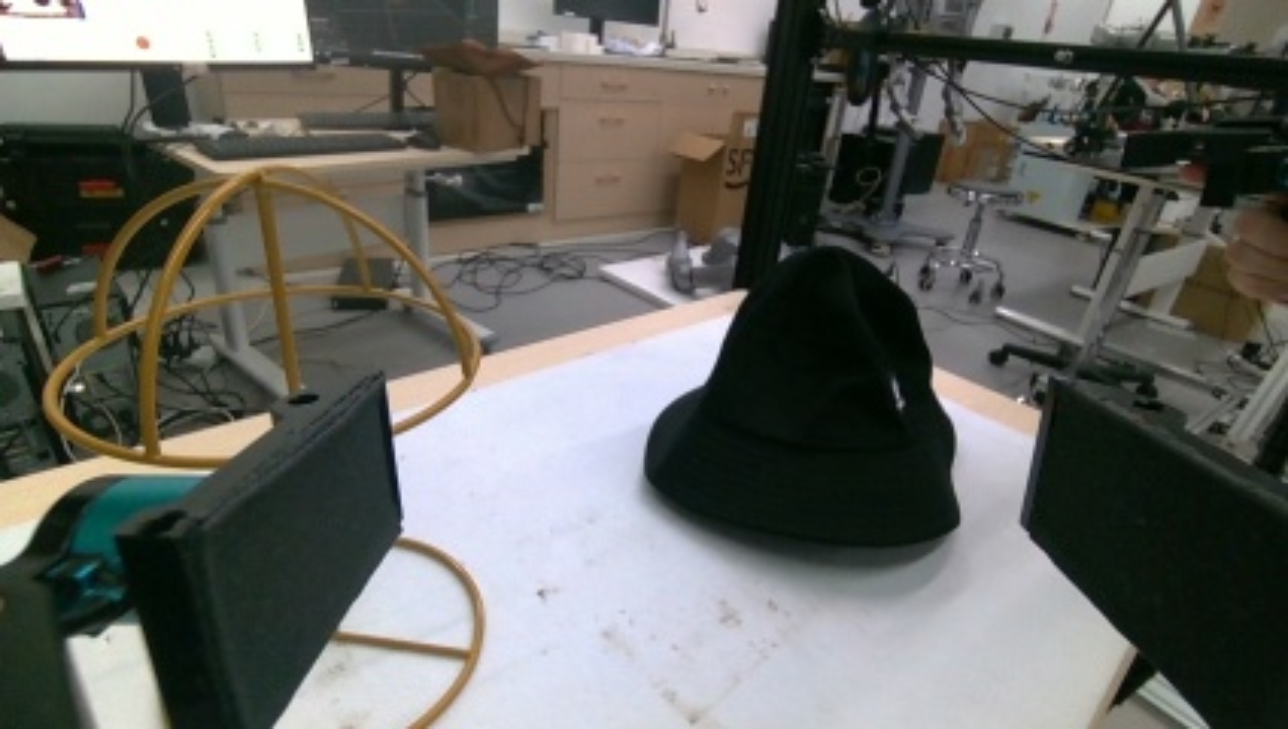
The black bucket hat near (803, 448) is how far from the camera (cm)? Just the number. 47.5
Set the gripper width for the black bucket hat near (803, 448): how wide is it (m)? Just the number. 0.202
